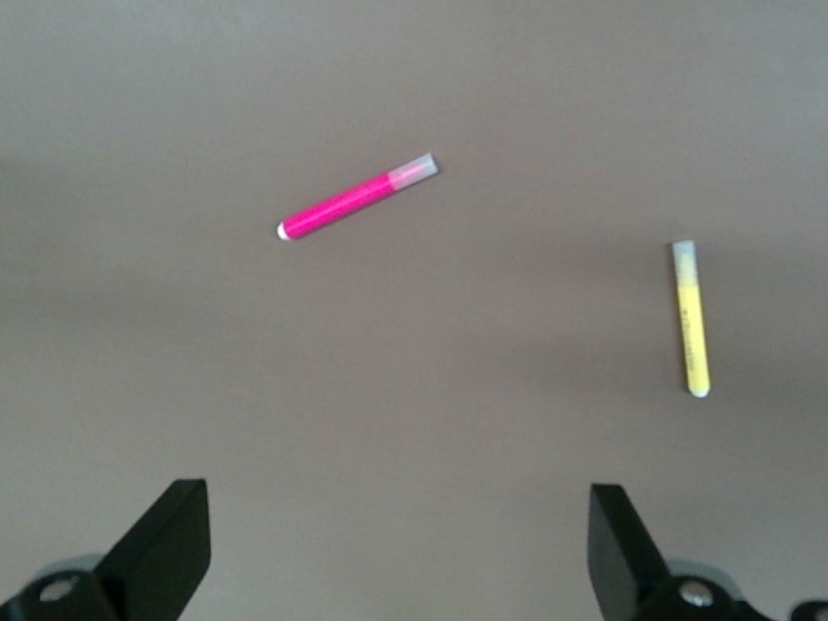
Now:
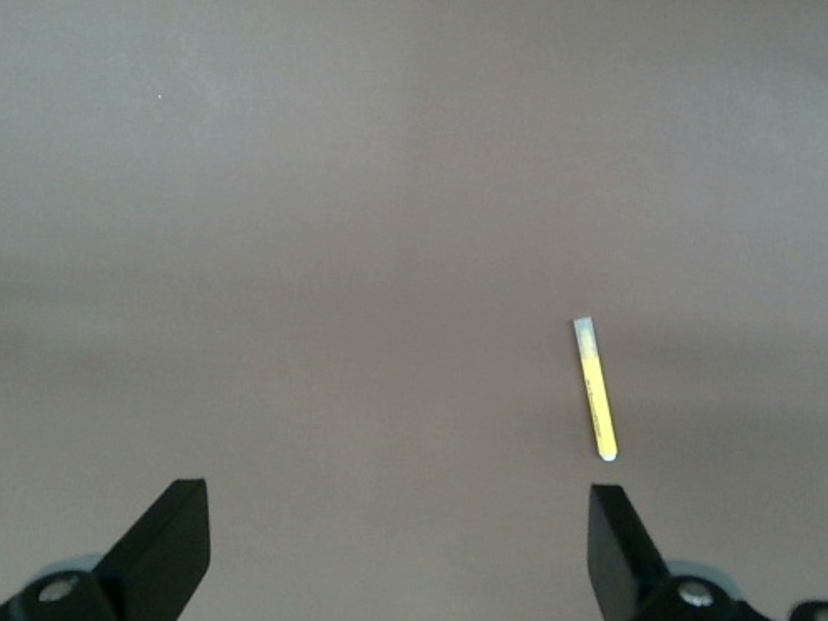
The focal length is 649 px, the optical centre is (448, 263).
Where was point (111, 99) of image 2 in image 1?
out of view
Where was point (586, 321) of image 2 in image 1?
[688, 245]
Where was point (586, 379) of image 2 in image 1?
[682, 309]
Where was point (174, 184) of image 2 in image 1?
[220, 78]
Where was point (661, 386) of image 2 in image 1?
[765, 318]
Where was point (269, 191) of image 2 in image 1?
[331, 87]
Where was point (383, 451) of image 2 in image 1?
[453, 381]
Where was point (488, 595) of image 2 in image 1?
[559, 529]
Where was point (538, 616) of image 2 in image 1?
hidden
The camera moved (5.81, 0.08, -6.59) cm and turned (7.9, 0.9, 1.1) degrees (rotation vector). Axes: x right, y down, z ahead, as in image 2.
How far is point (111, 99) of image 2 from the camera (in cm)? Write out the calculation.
In image 1: out of view, so can't triangulate
Estimated depth ≈ 55.4 cm
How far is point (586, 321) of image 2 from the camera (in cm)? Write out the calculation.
In image 1: (688, 245)
Lens distortion: small
Corrected for the turn = (688, 245) rotated by (-7.9, -0.9, -1.1) degrees = (678, 330)
Shift in x = 678 - 586 = 92 px
Pixels from centre = 678 - 448 = 230 px
Depth = (focal length · move right - pixels from centre · move ahead) / shift = (649 · 5.81 - 230 · (-6.59)) / 92 = (3770.69 - (-1515.7)) / 92 = 5286.39 / 92 = 57.5 cm
